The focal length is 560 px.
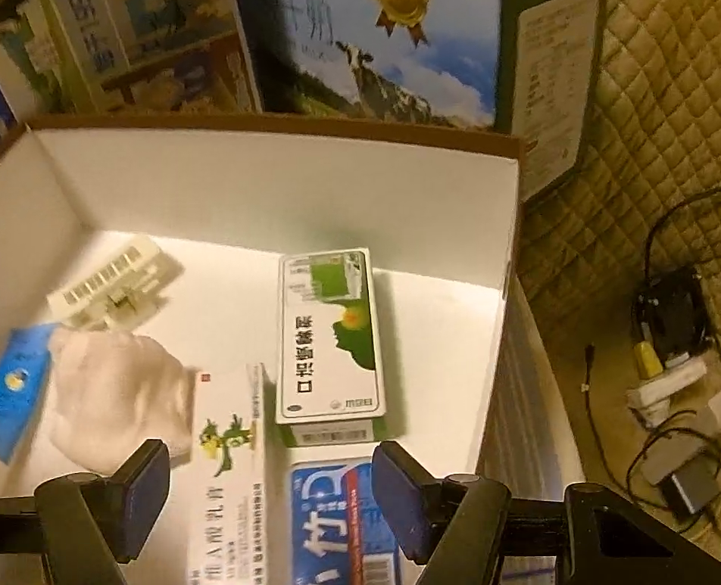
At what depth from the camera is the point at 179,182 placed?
0.363 m

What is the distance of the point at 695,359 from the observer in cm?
60.6

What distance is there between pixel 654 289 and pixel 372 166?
522 mm

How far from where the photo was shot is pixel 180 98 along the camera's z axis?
1.339 ft

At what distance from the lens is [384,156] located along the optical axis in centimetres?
30.3

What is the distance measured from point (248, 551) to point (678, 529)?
53.5 cm

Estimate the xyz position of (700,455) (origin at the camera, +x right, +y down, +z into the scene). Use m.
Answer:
(0.398, 0.177, 0.549)

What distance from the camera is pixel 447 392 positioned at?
320 mm

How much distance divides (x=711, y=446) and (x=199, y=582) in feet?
1.963

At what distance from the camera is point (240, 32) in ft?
1.290

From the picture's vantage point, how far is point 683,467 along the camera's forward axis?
541 millimetres

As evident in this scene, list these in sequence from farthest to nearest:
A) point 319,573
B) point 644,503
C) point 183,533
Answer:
1. point 644,503
2. point 183,533
3. point 319,573

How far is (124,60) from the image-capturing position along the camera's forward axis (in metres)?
0.363

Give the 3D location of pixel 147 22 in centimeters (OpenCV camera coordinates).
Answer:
(-14.5, -19.6, 35.2)

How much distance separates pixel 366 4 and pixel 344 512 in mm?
295

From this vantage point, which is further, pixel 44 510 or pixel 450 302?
pixel 450 302

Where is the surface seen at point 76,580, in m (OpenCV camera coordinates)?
(-0.034, 0.036, 0.058)

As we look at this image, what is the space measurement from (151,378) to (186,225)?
0.470 ft

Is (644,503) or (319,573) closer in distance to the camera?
(319,573)

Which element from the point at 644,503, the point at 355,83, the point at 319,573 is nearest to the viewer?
the point at 319,573

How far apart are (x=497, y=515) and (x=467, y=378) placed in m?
0.246

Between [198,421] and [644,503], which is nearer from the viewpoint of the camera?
[198,421]

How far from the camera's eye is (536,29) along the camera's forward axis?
0.932 feet
